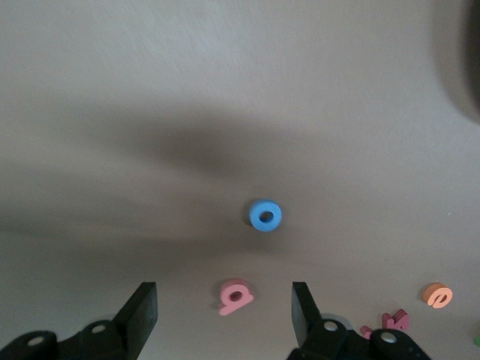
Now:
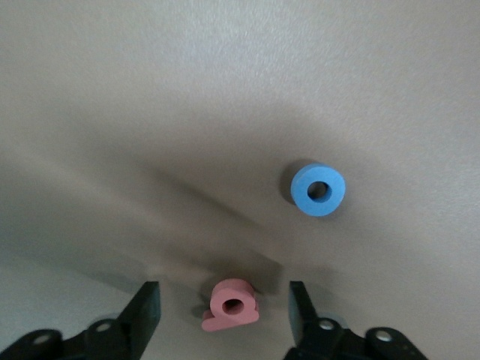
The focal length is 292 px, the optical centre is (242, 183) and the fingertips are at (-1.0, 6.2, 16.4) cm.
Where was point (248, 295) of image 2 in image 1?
[243, 286]
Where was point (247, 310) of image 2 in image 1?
[245, 296]
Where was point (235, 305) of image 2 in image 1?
[237, 295]
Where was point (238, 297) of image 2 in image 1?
[238, 289]
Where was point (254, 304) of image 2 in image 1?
[248, 291]
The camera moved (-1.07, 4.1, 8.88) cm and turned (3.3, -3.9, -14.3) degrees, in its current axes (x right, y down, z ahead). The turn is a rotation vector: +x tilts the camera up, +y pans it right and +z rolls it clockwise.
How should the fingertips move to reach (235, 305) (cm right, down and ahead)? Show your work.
Match in image 1: (237, 295)
Lens distortion: small
With the camera's turn undone = (237, 295) rotated by (-3.3, 3.9, 14.3) degrees = (227, 312)
Disparity in x = 227 − 235 = -8 px, too small to triangulate
Depth ≈ 16.2 cm
Right of the camera = (x − centre x) × depth ÷ focal length = (235 − 242) × 16.2 ÷ 292 = -0.4 cm
Down from the camera = (y − centre y) × depth ÷ focal length = (305 − 183) × 16.2 ÷ 292 = 6.8 cm
From the fingertips = (right, down, depth) − fingertips = (-0.4, 6.8, 16.2) − (-1.0, 6.2, 16.4) = (0.6, 0.6, -0.2) cm
Would closing now pinch that exact spot? yes
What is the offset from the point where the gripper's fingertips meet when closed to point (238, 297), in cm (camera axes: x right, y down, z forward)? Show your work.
Match in image 1: (238, 289)
Lens distortion: small, but there's too little parallax to triangulate reliably
Depth ≈ 15.5 cm
Right of the camera = (x − centre x) × depth ÷ focal length = (238 − 242) × 15.5 ÷ 292 = -0.2 cm
Down from the camera = (y − centre y) × depth ÷ focal length = (297 − 183) × 15.5 ÷ 292 = 6.1 cm
From the fingertips = (right, down, depth) − fingertips = (-0.2, 6.1, 15.5) − (-1.0, 6.2, 16.4) = (0.8, -0.1, -0.9) cm
Would closing now pinch that exact spot? yes
